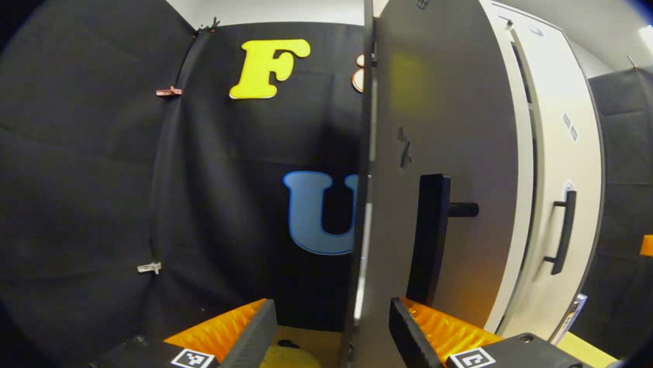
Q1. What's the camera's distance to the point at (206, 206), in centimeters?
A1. 81.2 cm.

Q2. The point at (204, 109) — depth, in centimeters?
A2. 81.5 cm.

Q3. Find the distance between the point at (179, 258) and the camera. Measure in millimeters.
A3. 777 mm.

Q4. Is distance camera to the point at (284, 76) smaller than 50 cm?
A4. No.

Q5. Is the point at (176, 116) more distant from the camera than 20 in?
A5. Yes.

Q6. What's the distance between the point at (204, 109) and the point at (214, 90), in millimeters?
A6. 96 mm.

